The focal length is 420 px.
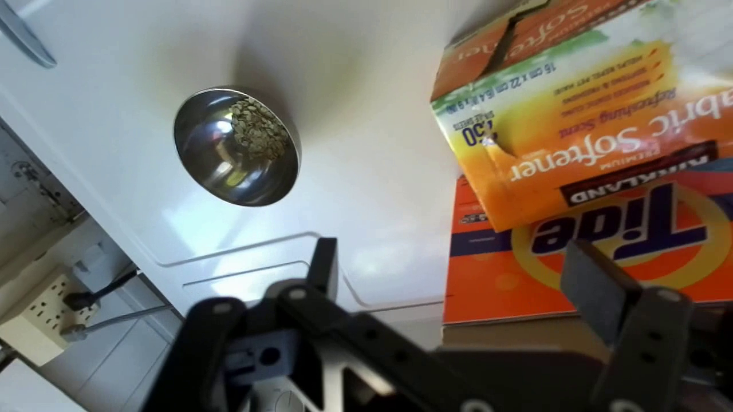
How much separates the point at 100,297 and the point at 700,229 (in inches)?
29.48

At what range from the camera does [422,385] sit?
0.243 feet

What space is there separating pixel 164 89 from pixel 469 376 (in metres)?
0.45

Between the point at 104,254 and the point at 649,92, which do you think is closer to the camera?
the point at 649,92

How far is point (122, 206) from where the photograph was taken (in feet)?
1.80

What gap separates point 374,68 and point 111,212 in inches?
16.36

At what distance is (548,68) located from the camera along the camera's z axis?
0.716 feet

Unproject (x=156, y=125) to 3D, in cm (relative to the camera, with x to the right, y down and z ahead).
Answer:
(-23.4, -9.0, 46.1)

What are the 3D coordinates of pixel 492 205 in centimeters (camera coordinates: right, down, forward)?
(8.2, -0.2, 27.8)

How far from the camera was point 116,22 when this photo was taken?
1.314 feet

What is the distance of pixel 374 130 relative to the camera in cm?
41.0

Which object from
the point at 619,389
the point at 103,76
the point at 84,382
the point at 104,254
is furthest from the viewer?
the point at 104,254

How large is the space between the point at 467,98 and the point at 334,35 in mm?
175

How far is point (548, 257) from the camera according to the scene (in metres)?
0.29

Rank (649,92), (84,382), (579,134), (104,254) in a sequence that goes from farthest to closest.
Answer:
(104,254) → (84,382) → (579,134) → (649,92)

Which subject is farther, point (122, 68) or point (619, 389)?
point (122, 68)

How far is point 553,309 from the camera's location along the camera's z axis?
0.843 ft

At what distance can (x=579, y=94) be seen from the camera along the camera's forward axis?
22.0cm

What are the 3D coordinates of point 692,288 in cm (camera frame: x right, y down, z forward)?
(18.2, 4.6, 23.7)

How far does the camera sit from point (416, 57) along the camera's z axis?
0.36m

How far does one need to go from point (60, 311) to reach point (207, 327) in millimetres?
672

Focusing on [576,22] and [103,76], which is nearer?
[576,22]

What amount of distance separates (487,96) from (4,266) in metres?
0.75
